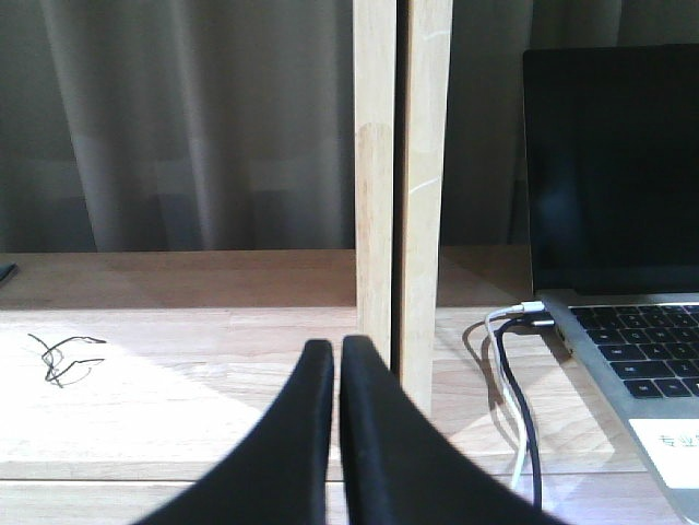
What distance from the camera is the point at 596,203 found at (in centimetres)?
48.0

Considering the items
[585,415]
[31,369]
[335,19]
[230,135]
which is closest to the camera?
[585,415]

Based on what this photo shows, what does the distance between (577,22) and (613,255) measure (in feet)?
0.850

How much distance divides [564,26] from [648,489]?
17.73 inches

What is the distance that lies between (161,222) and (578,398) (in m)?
0.504

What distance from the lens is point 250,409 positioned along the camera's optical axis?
0.366 m

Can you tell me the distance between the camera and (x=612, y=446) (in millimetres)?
332

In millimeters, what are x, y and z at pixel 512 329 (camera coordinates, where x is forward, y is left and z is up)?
(448, -146, -73)

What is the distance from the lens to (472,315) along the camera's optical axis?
46.9 centimetres

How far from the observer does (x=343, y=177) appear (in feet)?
2.102

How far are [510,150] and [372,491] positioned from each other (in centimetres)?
60.1

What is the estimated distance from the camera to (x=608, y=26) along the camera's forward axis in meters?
0.569

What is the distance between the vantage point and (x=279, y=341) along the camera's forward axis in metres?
0.438

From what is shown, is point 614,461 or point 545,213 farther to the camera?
point 545,213

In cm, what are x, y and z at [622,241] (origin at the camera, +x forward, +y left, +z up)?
(47.8, -25.1, 0.0)

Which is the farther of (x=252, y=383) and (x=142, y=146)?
(x=142, y=146)

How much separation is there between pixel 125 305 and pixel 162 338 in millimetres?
76

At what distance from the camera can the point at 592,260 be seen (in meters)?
0.477

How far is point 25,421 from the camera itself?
14.25 inches

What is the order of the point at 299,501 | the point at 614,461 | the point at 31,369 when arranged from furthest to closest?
the point at 31,369, the point at 614,461, the point at 299,501

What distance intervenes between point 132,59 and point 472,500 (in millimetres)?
628

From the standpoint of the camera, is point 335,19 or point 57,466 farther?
point 335,19

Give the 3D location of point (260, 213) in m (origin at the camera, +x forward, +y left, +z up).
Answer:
(0.666, 0.093, 0.034)
